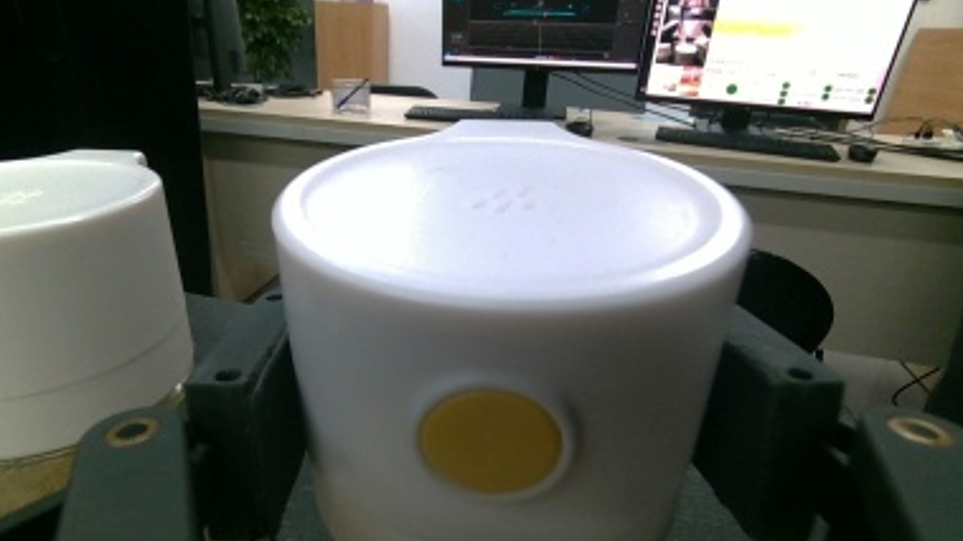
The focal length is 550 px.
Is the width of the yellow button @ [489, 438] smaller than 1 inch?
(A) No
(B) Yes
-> (B) Yes
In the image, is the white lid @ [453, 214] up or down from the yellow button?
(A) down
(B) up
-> (B) up
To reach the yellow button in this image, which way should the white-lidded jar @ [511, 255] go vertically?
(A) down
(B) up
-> (A) down
